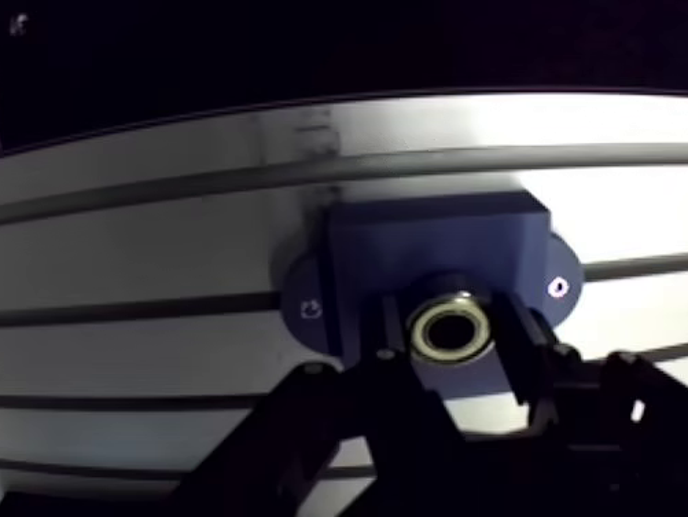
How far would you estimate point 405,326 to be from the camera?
0.17 metres

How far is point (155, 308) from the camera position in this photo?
0.702 ft

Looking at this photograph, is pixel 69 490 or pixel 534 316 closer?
pixel 534 316

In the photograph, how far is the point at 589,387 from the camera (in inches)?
4.41

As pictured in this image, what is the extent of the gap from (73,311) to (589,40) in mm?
242

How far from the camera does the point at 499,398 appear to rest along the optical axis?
22.8 cm

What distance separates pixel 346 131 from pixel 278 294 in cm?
7.2

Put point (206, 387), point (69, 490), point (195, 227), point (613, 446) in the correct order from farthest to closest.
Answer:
point (69, 490), point (206, 387), point (195, 227), point (613, 446)

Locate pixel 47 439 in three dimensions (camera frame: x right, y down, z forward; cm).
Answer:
(-16.2, 9.8, 24.2)

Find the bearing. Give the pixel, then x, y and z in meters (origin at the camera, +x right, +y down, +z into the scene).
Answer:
[452, 330], at (0.037, 0.025, 0.178)

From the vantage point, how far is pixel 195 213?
19.2 cm

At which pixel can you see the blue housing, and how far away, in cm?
[383,255], 17.4 cm

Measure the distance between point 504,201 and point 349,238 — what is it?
0.184 feet

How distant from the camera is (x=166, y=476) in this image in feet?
0.83

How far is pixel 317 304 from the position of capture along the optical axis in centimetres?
19.5

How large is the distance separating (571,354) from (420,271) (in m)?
0.06

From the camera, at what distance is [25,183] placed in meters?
0.18

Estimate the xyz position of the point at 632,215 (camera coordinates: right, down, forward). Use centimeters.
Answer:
(11.7, -1.8, 19.1)

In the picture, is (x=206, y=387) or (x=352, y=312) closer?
(x=352, y=312)
